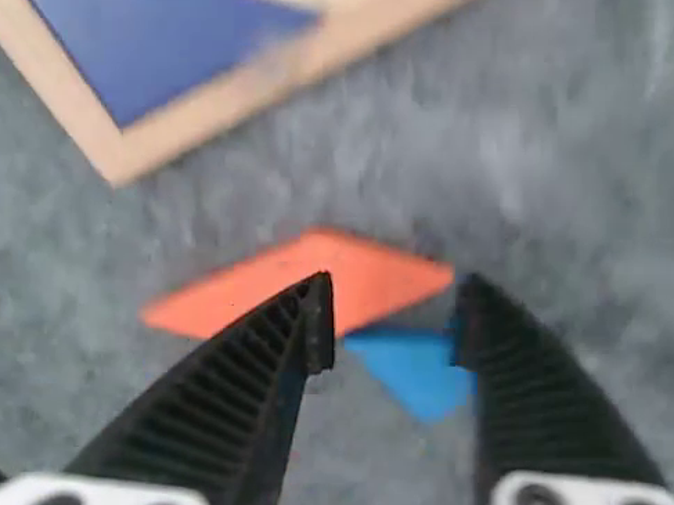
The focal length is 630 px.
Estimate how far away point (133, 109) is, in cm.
13.9
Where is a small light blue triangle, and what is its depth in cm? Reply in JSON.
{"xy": [415, 371], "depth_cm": 16.8}
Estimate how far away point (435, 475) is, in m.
0.19
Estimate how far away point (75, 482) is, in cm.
7.5
